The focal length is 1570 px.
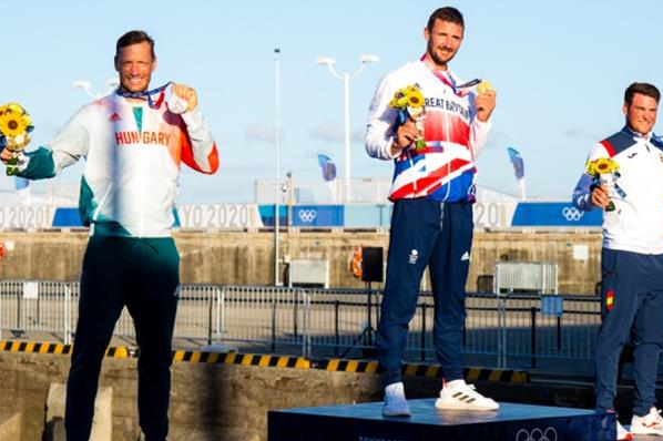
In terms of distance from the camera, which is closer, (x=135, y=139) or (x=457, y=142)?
(x=135, y=139)

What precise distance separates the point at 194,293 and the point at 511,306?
5.69 m

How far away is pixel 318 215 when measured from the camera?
53946mm

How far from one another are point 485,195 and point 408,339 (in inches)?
1356

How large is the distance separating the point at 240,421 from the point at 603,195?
12165 millimetres

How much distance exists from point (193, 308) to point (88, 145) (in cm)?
1682

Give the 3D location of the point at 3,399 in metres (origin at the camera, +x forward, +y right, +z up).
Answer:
(23.89, -4.98, -2.72)

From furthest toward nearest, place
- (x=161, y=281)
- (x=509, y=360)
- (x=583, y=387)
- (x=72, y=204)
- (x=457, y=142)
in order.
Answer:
(x=72, y=204)
(x=509, y=360)
(x=583, y=387)
(x=457, y=142)
(x=161, y=281)

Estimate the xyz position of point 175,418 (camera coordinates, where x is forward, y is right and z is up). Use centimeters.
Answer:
(2136, -212, -269)

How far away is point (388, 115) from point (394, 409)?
160 cm

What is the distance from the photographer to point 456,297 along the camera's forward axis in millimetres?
8907

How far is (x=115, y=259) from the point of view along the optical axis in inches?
289

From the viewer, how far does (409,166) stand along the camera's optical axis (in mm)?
8660

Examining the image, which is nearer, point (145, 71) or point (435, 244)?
point (145, 71)

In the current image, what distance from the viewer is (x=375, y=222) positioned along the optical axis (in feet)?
168

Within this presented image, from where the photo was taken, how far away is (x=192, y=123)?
7.45 meters

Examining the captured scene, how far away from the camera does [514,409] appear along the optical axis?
29.7 ft

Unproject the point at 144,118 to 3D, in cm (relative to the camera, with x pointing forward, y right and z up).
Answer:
(742, -88, 48)

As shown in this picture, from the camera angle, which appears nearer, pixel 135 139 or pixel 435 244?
pixel 135 139

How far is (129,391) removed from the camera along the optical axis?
72.5 feet

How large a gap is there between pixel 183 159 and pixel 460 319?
2.15m

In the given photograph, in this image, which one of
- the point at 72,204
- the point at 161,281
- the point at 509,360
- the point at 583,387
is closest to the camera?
the point at 161,281

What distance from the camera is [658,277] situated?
9.60 metres
